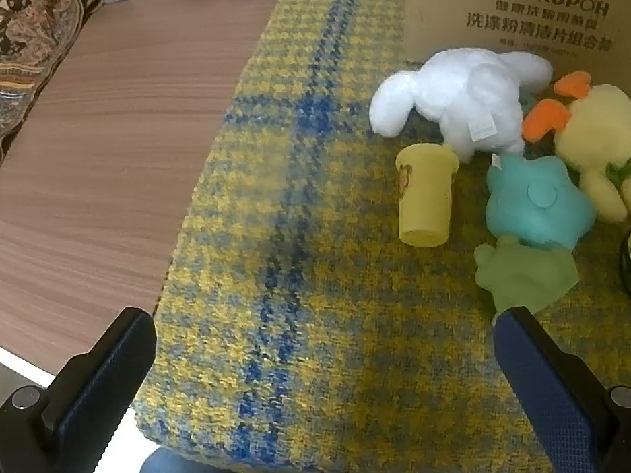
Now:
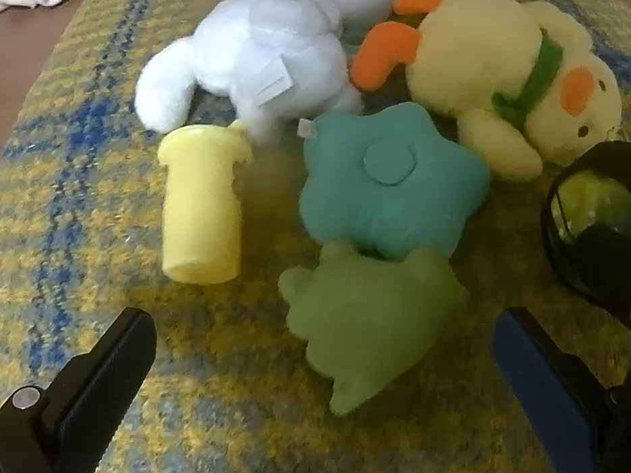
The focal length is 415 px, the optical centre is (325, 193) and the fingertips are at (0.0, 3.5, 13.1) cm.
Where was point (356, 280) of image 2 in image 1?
[527, 259]
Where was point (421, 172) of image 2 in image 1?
[559, 204]
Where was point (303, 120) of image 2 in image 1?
[495, 156]
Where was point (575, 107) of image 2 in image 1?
out of view
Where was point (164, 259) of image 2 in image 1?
[400, 226]
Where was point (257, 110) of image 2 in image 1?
[468, 142]
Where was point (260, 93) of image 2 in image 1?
[475, 134]
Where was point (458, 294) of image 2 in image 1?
[575, 280]
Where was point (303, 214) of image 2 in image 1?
[486, 215]
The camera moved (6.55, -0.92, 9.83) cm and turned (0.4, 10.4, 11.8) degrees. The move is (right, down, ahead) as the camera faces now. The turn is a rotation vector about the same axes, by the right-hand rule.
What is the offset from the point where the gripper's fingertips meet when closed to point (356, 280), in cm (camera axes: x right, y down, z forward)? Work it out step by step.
Same point in image 1: (527, 259)
Lens distortion: too large to triangulate
Depth by eye ≈ 12.3 cm
Right of the camera = (x - centre x) * depth / focal length = (356 - 325) * 12.3 / 415 = 0.9 cm
Down from the camera = (y - centre y) * depth / focal length = (280 - 193) * 12.3 / 415 = 2.6 cm
From the fingertips = (right, down, depth) - fingertips = (0.9, 2.6, 12.3) - (0.0, 3.5, 13.1) = (0.9, -0.9, -0.8) cm
Is that point where the fingertips would close? maybe
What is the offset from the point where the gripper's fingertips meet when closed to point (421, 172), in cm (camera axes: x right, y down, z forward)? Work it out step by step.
Same point in image 1: (559, 204)
Lens distortion: too large to triangulate
Depth by eye ≈ 15.7 cm
Right of the camera = (x - centre x) * depth / focal length = (421 - 325) * 15.7 / 415 = 3.6 cm
Down from the camera = (y - centre y) * depth / focal length = (172 - 193) * 15.7 / 415 = -0.8 cm
From the fingertips = (right, down, depth) - fingertips = (3.6, -0.8, 15.7) - (0.0, 3.5, 13.1) = (3.6, -4.3, 2.6) cm
Is that point where the fingertips would close? no
